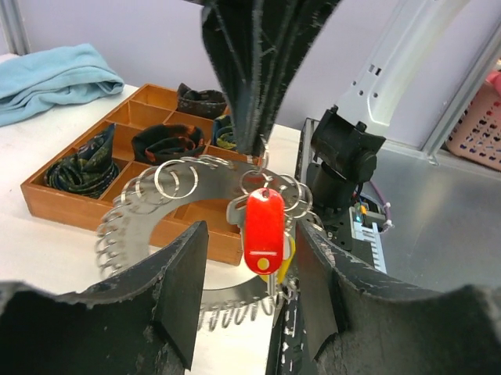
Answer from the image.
Give the horizontal offset in the image from the fingertips to the red key tag at (263, 237). Give it in centimetres.
right by 0.7 centimeters
